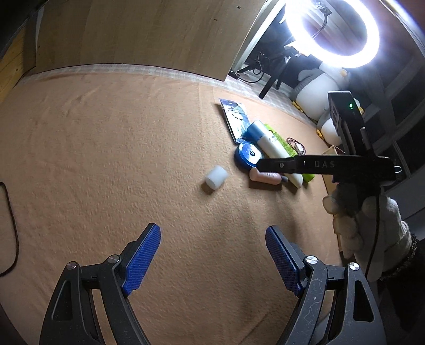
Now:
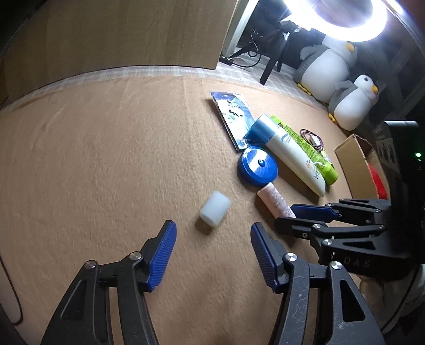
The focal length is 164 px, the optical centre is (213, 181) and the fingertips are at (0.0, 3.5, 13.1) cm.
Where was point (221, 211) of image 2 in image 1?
[221, 179]
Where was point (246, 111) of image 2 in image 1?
[245, 117]
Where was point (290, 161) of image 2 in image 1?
[274, 156]
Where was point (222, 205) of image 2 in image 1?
[222, 174]
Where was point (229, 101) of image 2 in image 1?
[233, 108]
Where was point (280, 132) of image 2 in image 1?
[269, 134]
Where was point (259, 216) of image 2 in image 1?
[248, 190]
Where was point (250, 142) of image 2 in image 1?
[245, 139]
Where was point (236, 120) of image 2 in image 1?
[237, 122]
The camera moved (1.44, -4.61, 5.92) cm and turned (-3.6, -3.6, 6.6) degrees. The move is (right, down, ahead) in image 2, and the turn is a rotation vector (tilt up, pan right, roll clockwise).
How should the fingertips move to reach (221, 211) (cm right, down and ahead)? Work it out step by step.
Same point in image 1: (221, 179)
Lens distortion: small
Corrected for the turn = (221, 179) rotated by (3.6, 3.6, -6.6) degrees = (231, 167)
Disparity in y = 167 - 211 = -44 px
Pixels from centre = 167 - 181 = -14 px
Depth = (focal length * move down - pixels from centre * move ahead) / disparity = (164 * (-4.61) - (-14) * 5.92) / (-44) = (-756.04 - (-82.88)) / (-44) = -673.16 / (-44) = 15.3 cm
Right of the camera = (x - centre x) * depth / focal length = (221 - 213) * 15.3 / 164 = 0.7 cm
Down from the camera = (y - centre y) * depth / focal length = (211 - 181) * 15.3 / 164 = 2.8 cm
Offset = (right, down, depth) - fingertips = (0.7, 2.8, 15.3) - (0.0, 3.5, 13.1) = (0.7, -0.7, 2.2) cm
Would closing now pinch that exact spot? no
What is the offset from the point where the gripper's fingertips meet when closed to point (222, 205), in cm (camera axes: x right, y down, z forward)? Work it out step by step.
Same point in image 1: (222, 174)
Lens distortion: small
Corrected for the turn = (222, 174) rotated by (3.6, 3.6, -6.6) degrees = (231, 162)
Disparity in y = 162 - 205 = -43 px
Pixels from centre = 162 - 181 = -19 px
Depth = (focal length * move down - pixels from centre * move ahead) / disparity = (164 * (-4.61) - (-19) * 5.92) / (-43) = (-756.04 - (-112.48)) / (-43) = -643.56 / (-43) = 15.0 cm
Right of the camera = (x - centre x) * depth / focal length = (222 - 213) * 15.0 / 164 = 0.8 cm
Down from the camera = (y - centre y) * depth / focal length = (205 - 181) * 15.0 / 164 = 2.2 cm
Offset = (right, down, depth) - fingertips = (0.8, 2.2, 15.0) - (0.0, 3.5, 13.1) = (0.8, -1.3, 1.9) cm
Would closing now pinch that exact spot? no
